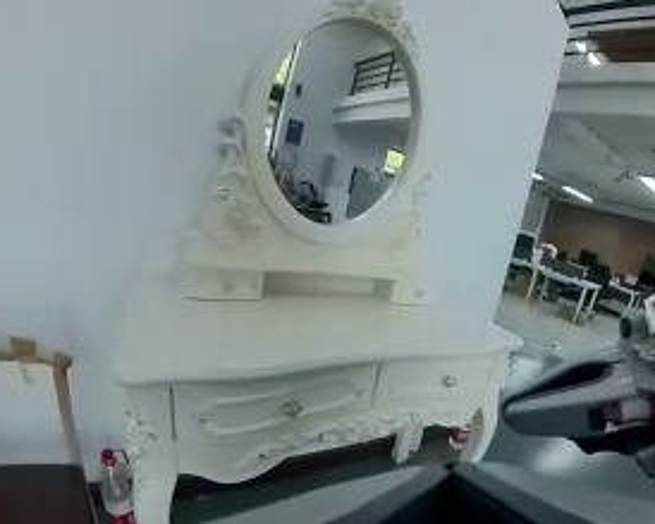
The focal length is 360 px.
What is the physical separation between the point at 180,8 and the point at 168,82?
7.66 inches

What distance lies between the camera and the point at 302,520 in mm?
76

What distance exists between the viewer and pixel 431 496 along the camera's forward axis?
0.276 ft

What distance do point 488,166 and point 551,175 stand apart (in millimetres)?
4776

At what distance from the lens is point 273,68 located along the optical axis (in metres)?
0.934

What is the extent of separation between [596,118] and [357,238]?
3.616 meters

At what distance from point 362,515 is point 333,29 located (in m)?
1.227

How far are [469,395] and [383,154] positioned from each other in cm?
84.5

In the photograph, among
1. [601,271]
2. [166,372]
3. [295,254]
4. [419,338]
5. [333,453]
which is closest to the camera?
[166,372]

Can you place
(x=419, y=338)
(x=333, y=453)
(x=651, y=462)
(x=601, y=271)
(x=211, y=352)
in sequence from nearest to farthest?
(x=651, y=462), (x=211, y=352), (x=419, y=338), (x=333, y=453), (x=601, y=271)

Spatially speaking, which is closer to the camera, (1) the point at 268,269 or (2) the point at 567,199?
(1) the point at 268,269

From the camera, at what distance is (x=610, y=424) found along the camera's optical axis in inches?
7.18

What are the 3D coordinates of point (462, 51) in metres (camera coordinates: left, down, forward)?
(-0.455, -0.798, 1.187)

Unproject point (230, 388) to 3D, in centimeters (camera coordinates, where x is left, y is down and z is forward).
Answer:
(17.9, 22.1, 63.9)

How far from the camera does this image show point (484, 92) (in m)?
1.276

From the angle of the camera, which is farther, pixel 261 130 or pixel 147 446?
pixel 261 130

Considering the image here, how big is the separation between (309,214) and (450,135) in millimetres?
606

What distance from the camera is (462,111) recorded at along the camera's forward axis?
1.255 m

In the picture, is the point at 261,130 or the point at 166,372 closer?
the point at 166,372

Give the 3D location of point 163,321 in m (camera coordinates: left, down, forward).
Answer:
(0.343, 0.118, 0.755)

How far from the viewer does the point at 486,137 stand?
1.334m

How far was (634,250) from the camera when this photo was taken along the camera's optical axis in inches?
195.44

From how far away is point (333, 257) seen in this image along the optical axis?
3.800 ft
